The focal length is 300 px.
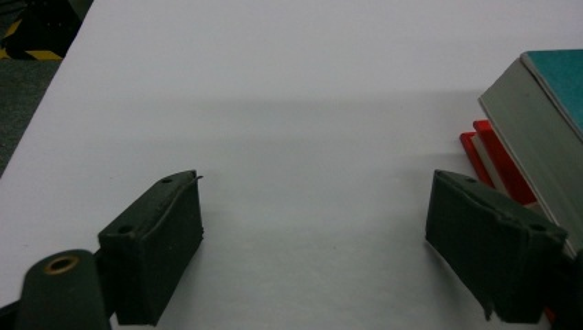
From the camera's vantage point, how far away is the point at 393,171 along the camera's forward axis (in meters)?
0.118

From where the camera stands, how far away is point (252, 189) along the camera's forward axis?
11.1 cm

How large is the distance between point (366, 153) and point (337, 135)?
1.4cm

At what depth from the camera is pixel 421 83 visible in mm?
143

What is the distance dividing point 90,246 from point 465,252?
0.370 ft

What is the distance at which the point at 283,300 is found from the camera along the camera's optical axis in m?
0.092

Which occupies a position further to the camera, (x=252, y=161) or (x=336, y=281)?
(x=252, y=161)

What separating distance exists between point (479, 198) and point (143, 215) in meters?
0.077

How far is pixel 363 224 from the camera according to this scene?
0.106 meters

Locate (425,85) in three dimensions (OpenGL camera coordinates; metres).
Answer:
(0.064, 0.038, -0.143)

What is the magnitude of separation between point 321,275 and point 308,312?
0.46 inches

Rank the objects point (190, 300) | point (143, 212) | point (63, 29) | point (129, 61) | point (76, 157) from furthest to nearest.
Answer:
point (63, 29) > point (129, 61) > point (76, 157) > point (190, 300) > point (143, 212)

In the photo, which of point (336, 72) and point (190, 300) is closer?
point (190, 300)

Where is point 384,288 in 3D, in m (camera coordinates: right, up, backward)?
(0.030, -0.039, -0.095)

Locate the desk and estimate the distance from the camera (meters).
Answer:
(289, 103), 0.133 meters

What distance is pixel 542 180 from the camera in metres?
0.081

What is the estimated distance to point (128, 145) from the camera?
4.67 inches

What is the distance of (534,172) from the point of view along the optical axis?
0.083 metres
